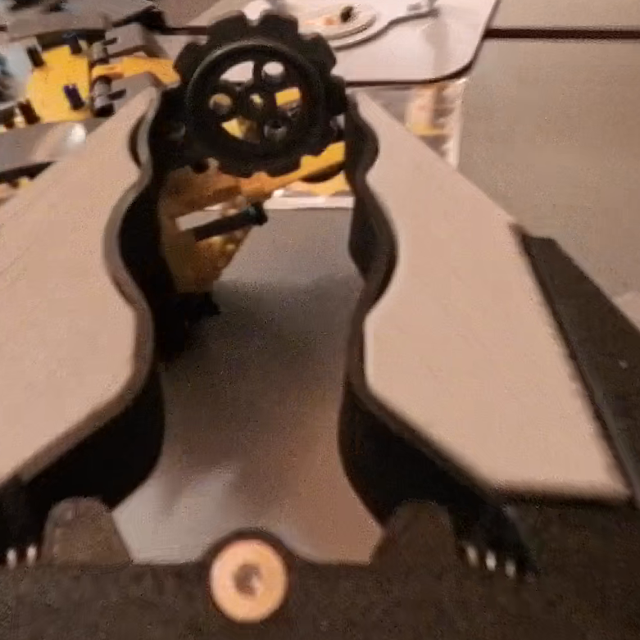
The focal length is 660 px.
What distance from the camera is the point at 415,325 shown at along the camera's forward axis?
0.273 feet

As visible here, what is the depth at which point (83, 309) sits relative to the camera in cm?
8.1

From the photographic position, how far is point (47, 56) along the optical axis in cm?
23.9

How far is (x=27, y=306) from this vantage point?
0.08 metres

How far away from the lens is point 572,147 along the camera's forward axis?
335 millimetres

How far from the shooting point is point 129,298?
0.08 m

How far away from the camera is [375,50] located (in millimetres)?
446

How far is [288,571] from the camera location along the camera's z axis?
0.194 ft
